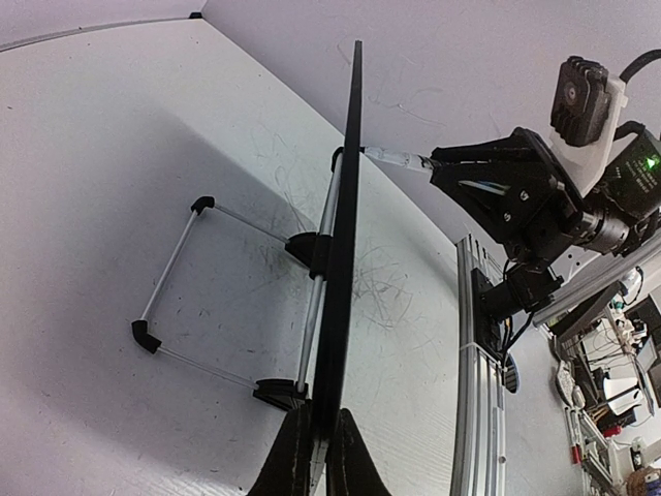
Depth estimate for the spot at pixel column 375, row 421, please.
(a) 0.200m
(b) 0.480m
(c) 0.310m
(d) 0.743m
(c) 0.310m
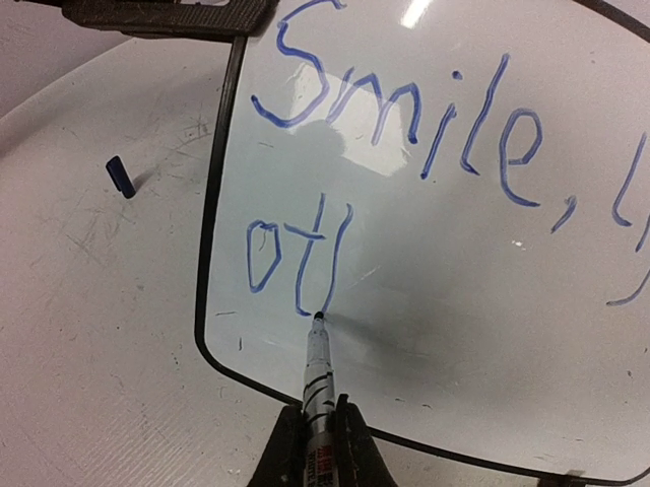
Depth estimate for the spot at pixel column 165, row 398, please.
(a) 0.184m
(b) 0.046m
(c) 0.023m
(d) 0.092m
(a) 0.184m
